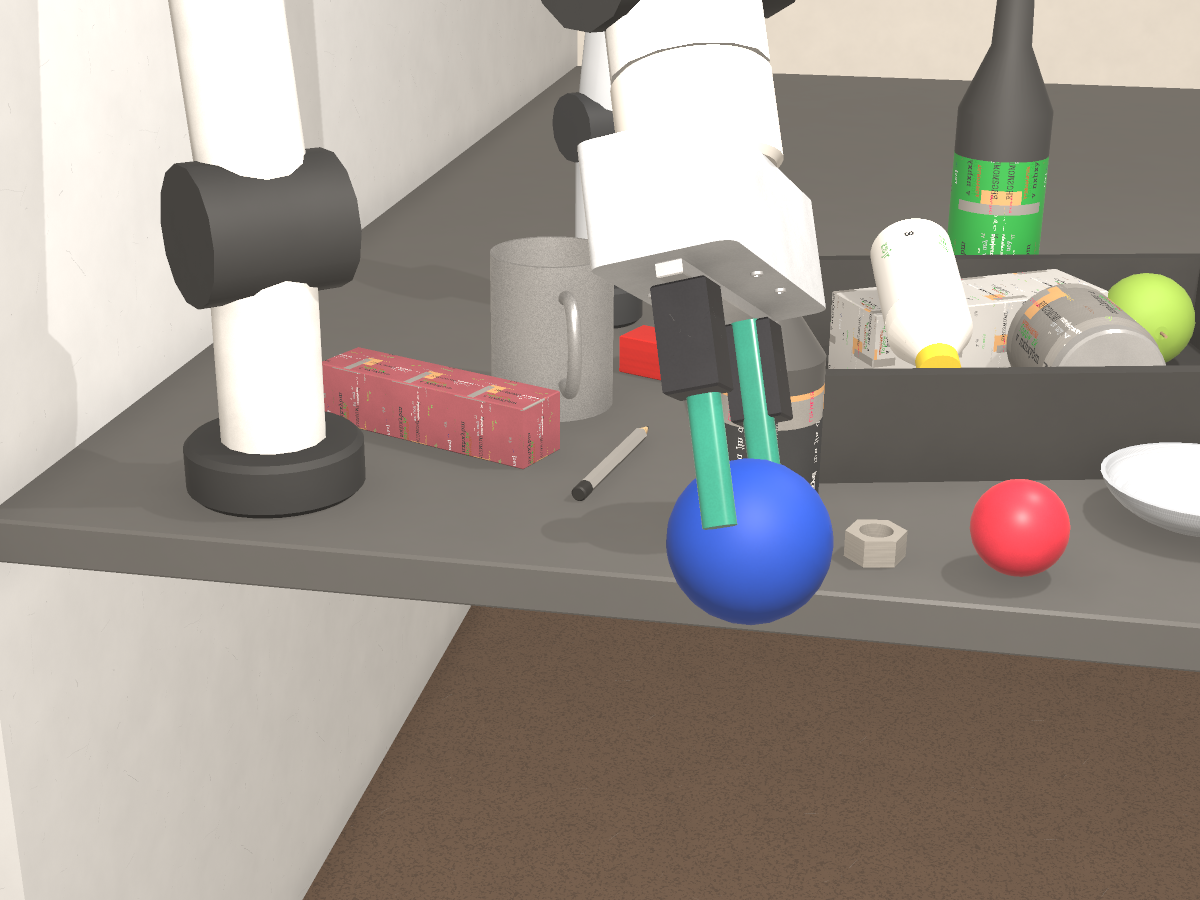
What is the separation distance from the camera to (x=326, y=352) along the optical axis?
1.38 meters

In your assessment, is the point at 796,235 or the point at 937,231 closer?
the point at 796,235

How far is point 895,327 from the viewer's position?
3.937ft

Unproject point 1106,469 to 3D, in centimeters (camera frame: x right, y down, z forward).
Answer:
(32.2, 1.2, 108.3)

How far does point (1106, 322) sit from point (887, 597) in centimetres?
32.5

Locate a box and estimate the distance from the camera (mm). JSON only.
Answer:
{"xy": [443, 406], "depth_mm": 1165}

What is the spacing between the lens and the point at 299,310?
105.0 cm

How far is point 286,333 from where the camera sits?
104.8cm

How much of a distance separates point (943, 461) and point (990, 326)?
19.3cm

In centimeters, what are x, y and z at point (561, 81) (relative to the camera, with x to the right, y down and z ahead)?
(-6.0, -57.2, 264.7)

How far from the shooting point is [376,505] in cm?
108.6

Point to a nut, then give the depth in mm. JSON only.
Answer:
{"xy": [875, 543], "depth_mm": 1000}

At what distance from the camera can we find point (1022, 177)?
1.37m

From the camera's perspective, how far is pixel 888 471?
1.13 meters

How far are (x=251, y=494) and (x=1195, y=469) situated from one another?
60.9cm

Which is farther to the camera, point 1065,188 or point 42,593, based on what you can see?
point 1065,188

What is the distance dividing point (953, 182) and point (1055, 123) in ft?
3.37

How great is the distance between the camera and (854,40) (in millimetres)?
3468

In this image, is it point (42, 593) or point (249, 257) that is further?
point (42, 593)
